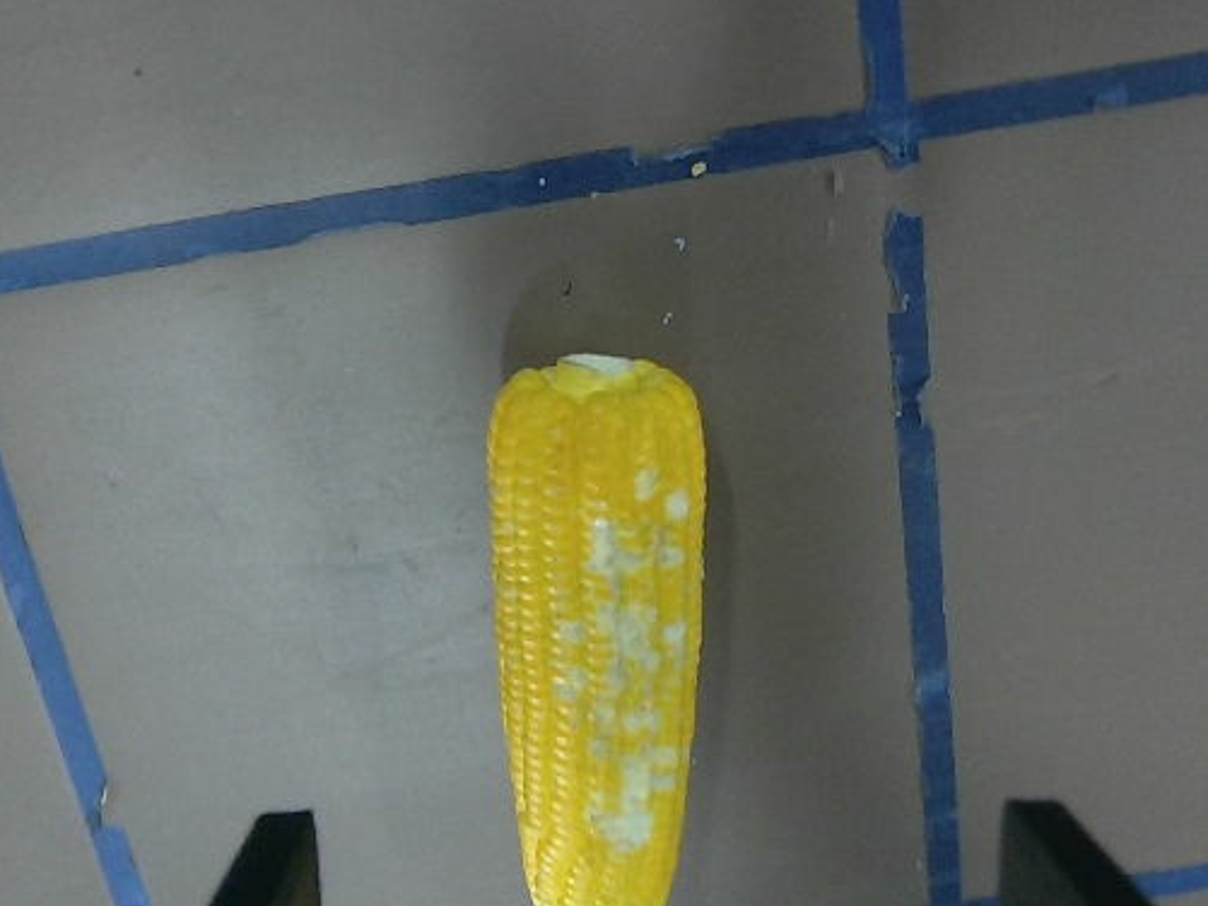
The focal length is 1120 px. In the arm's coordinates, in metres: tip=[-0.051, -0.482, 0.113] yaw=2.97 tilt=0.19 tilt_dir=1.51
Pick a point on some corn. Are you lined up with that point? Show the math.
Corn: at (599, 649)
Where the gripper would land: (615, 604)
Error right in the picture ≈ -0.003 m
Error up in the picture ≈ -0.010 m
Picture right, in the arm's axes = (cos(yaw), sin(yaw)) = (cos(2.97), sin(2.97)) = (-0.985, 0.171)
Picture up, in the arm's axes = (-sin(yaw), cos(yaw)) = (-0.171, -0.985)
Move = error right × picture right + error up × picture up = -0.003 × (-0.985, 0.171) + (-0.010) × (-0.171, -0.985) = (0.005, 0.009) m
Target = tip + move = (-0.051, -0.482) + (0.005, 0.009) = (-0.046, -0.473) m
Distance to move = √(0.005² + 0.009²) = 0.010 m
Lined up (within 0.02 m)? 0.010 < 0.02, so yes
